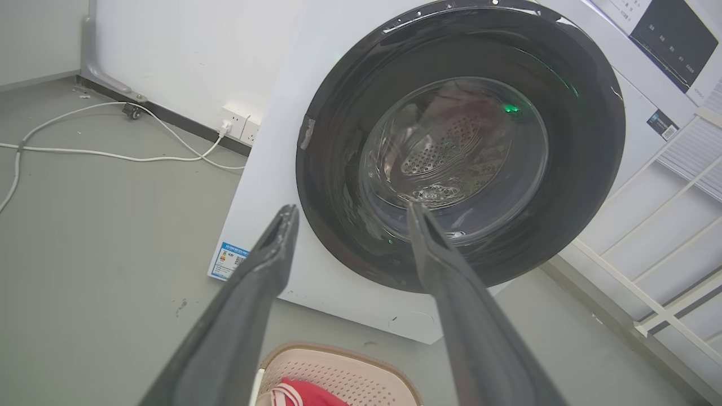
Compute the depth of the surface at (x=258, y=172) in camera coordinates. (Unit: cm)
Approx. 47.1 centimetres
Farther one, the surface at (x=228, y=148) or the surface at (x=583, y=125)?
The surface at (x=228, y=148)
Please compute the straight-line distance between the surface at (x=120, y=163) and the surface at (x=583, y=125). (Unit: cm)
Approx. 110.9 centimetres
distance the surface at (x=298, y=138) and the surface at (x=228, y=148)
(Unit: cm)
Approx. 85.0 centimetres
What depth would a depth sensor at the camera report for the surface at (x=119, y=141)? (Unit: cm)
Approx. 86.5 centimetres
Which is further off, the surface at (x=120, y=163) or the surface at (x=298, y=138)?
The surface at (x=120, y=163)
